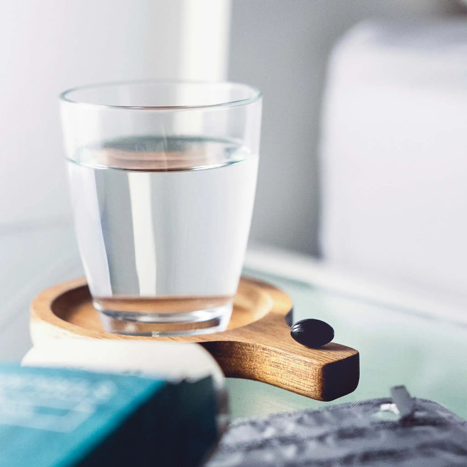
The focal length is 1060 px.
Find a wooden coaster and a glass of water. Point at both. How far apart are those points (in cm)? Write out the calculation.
Wooden coaster: at (229, 347), depth ~ 41.5 cm
Glass of water: at (163, 199), depth ~ 42.3 cm
Gap in the image plane ~ 6.4 cm
Depth gap = 42.3 - 41.5 = 0.8 cm
Total distance = sqrt(gap in the image plane**2 + depth gap**2) = sqrt(6.4**2 + 0.8**2) = 6.4 cm
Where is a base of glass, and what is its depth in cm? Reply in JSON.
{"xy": [166, 321], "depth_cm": 44.0}
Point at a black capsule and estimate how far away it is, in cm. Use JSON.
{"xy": [312, 332], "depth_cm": 40.6}
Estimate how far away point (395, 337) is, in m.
0.472
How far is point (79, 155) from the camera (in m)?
0.434
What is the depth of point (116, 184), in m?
0.424
